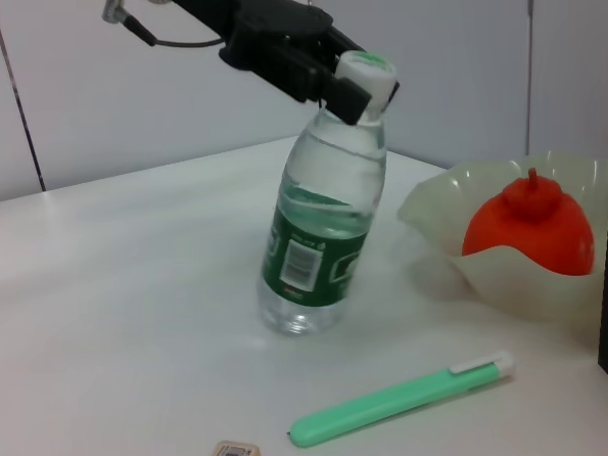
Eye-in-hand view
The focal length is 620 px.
Query: Point (263, 224) and point (114, 190): distance (millimetres)?
Result: Around 253 mm.
Query: Would point (449, 194) be more than 300 mm from the camera in this shot?
Result: yes
Query: Give the depth of point (147, 285) relative to the camera. Measure in millimetres.
Result: The depth is 506 mm.
Query: Point (114, 190) is how far from the camera (millimetres)?
Result: It's 767 mm away.
Query: Which one's nearer, point (282, 128) or point (159, 343)?
Result: It's point (159, 343).
